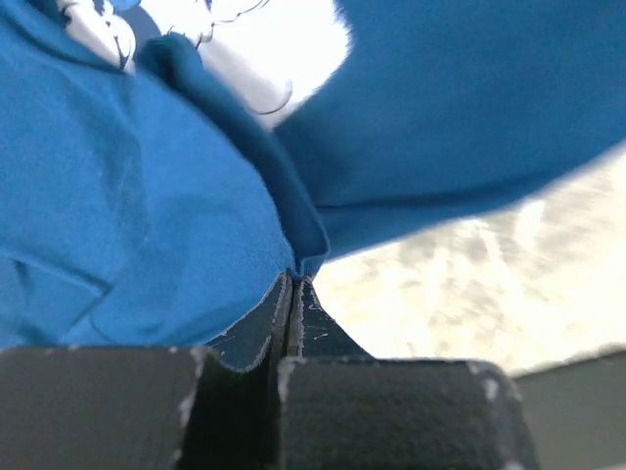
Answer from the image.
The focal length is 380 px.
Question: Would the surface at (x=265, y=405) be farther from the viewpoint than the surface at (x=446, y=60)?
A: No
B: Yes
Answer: A

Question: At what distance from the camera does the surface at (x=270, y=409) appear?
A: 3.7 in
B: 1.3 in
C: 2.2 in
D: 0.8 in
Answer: C

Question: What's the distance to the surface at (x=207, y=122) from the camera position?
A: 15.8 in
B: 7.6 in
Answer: B

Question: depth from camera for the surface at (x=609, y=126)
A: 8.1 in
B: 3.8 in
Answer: A

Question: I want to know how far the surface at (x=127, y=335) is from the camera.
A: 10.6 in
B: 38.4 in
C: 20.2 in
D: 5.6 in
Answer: A

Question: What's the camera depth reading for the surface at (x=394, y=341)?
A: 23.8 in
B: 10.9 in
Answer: B

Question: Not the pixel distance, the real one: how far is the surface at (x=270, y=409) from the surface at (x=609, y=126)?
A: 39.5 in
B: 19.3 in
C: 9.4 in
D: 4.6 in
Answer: C

